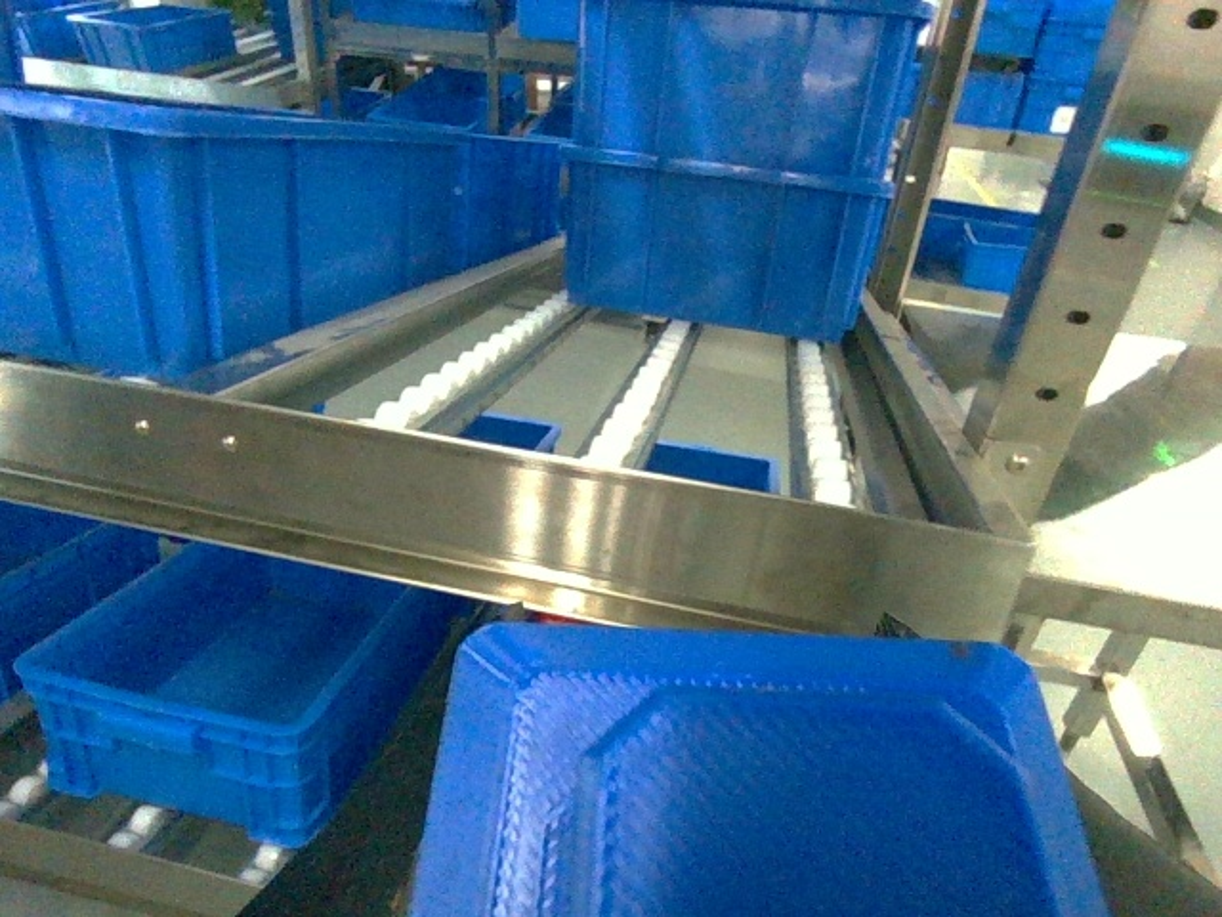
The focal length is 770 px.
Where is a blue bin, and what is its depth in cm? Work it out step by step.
Pixel: (631, 772)
Edges: (438, 769), (1064, 769)
Span in the image = 1064 - 438 = 626 px
Real span ~ 5.6 cm
Depth = focal length * real span / span in the image = 770 * 5.6 / 626 = 6.9 cm
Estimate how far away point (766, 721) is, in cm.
7.0
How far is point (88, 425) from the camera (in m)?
0.462
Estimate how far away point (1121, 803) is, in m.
1.322
